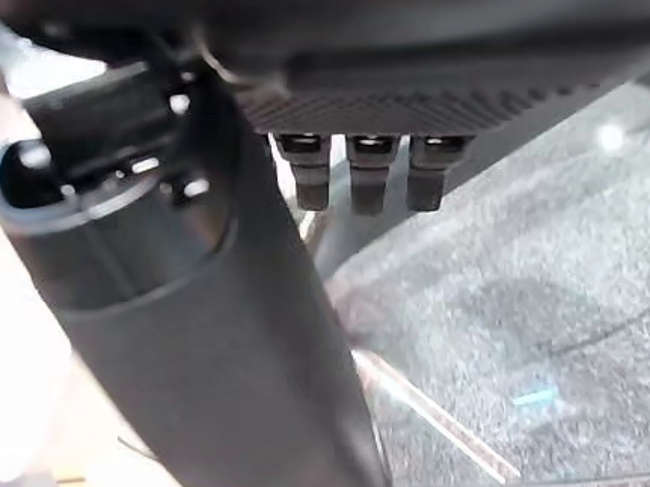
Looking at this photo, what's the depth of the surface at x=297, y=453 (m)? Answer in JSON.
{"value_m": 0.095}
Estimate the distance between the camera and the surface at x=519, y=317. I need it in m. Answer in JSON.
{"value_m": 0.637}
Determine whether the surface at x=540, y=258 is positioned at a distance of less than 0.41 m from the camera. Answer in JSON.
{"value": false}
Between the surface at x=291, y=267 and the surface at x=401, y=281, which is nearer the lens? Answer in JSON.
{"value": "surface at x=291, y=267"}
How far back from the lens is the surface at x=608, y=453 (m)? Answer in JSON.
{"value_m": 0.535}
